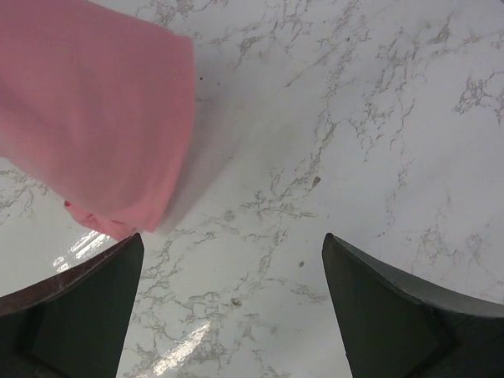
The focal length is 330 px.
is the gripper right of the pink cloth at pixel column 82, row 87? yes
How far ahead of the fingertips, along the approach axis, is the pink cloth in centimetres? about 13.7 cm
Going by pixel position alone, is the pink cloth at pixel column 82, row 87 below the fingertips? no
